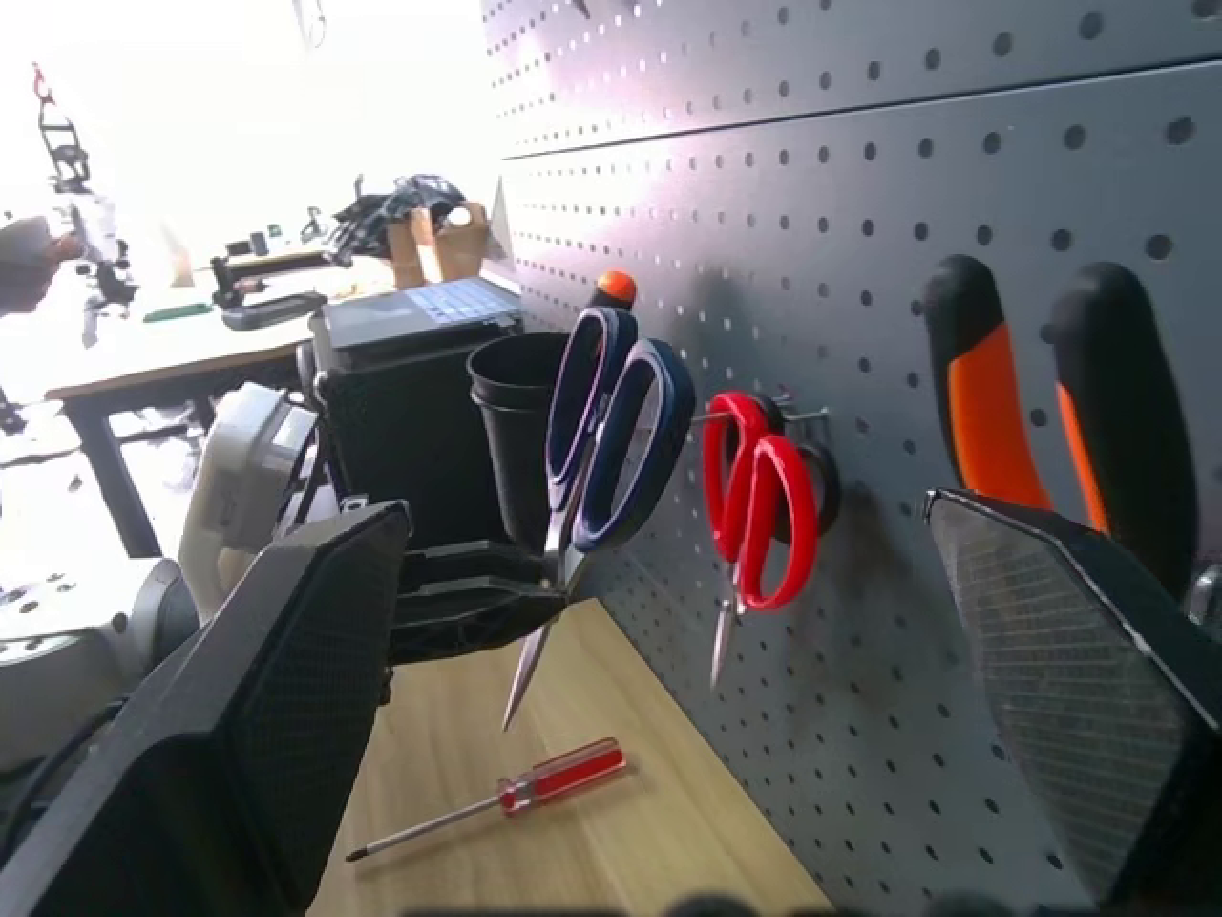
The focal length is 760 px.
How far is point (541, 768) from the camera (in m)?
0.480
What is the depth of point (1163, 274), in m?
0.165
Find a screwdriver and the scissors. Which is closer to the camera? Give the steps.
Screwdriver: pixel (600, 759), depth ≈ 48.7 cm
Scissors: pixel (604, 409), depth ≈ 26.7 cm
Comparison: 26.7 < 48.7
Answer: scissors
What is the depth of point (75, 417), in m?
1.174
